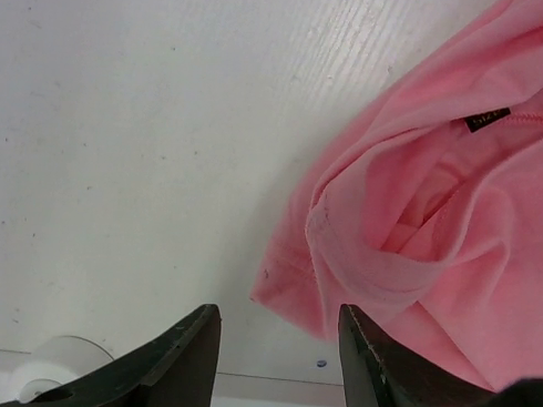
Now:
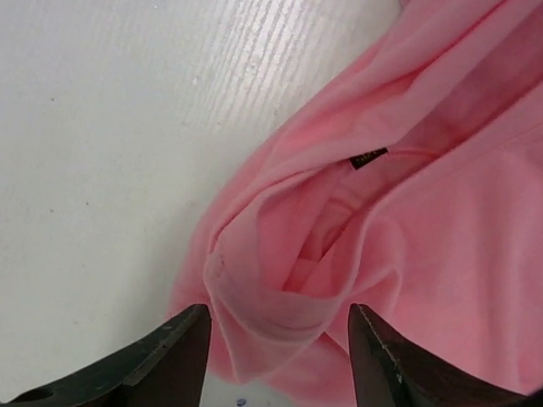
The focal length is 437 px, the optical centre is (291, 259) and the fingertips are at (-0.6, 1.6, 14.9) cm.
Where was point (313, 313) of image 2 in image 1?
[412, 276]
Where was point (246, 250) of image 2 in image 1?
[351, 205]
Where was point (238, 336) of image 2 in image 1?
[334, 292]
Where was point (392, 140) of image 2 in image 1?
[519, 99]
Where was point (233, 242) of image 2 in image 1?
[338, 196]
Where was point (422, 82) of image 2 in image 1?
out of view
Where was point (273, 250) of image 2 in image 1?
[374, 210]
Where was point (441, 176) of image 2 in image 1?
out of view
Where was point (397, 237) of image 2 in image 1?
[508, 209]
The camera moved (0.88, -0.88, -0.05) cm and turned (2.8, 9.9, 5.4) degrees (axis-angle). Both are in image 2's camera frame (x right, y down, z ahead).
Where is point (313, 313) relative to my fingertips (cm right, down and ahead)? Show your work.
Match in image 1: (412, 276)
Lens distortion: small
With the camera's turn undone = (412, 276) rotated by (-2.8, -9.9, -5.4) degrees = (336, 289)
Shift in y = 289 - 313 = -24 px
Pixels from centre = 289 - 259 = 30 px
Depth = (focal length * move down - pixels from centre * move ahead) / shift = (437 * (-0.88) - 30 * (-0.05)) / (-24) = (-384.56 - (-1.5)) / (-24) = -383.06 / (-24) = 16.0 cm
Right of the camera = (x - centre x) * depth / focal length = (313 - 291) * 16.0 / 437 = 0.8 cm
Down from the camera = (y - centre y) * depth / focal length = (313 - 259) * 16.0 / 437 = 2.0 cm
From the fingertips = (right, down, depth) - fingertips = (0.8, 2.0, 16.0) - (-0.6, 1.6, 14.9) = (1.4, 0.4, 1.1) cm
Is that point where the fingertips would close? maybe
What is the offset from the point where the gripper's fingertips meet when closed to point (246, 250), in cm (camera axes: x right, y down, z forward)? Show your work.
Match in image 1: (351, 205)
Lens distortion: small
With the camera's turn undone = (351, 205) rotated by (-2.8, -9.9, -5.4) degrees = (271, 225)
Shift in x = 271 - 246 = 25 px
Pixels from centre = 271 - 291 = -20 px
Depth = (focal length * move right - pixels from centre * move ahead) / shift = (437 * 0.88 - (-20) * (-0.05)) / 25 = (384.56 - 1) / 25 = 383.56 / 25 = 15.3 cm
Right of the camera = (x - centre x) * depth / focal length = (246 - 291) * 15.3 / 437 = -1.6 cm
Down from the camera = (y - centre y) * depth / focal length = (250 - 259) * 15.3 / 437 = -0.3 cm
From the fingertips = (right, down, depth) - fingertips = (-1.6, -0.3, 15.3) - (-0.6, 1.6, 14.9) = (-1.0, -1.9, 0.4) cm
Is that point where the fingertips would close? no
